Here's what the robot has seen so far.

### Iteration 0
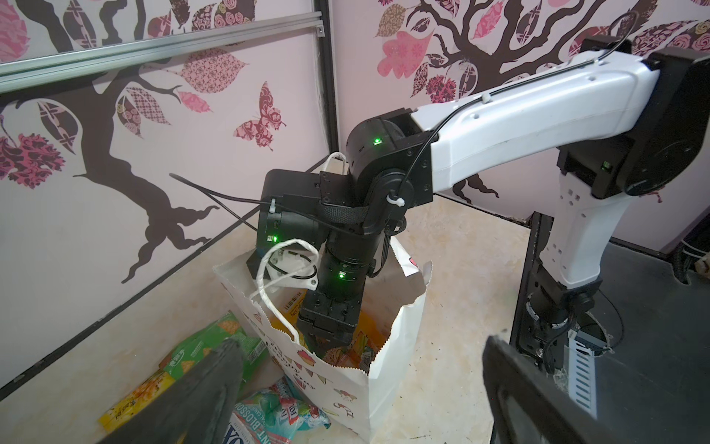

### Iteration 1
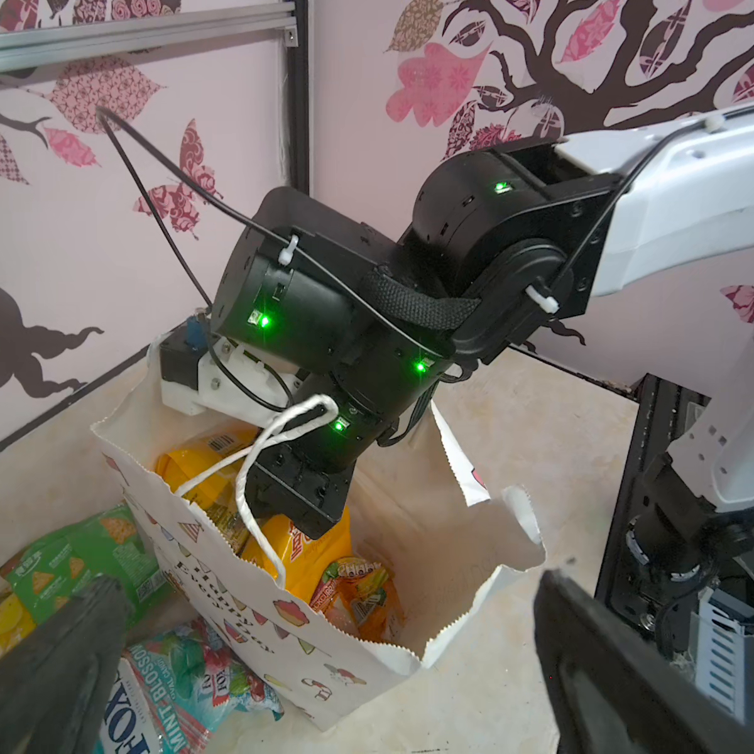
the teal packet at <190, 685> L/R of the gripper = left
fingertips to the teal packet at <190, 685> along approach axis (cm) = 14.0
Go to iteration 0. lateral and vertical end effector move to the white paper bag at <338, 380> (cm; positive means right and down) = -1.7, +14.2
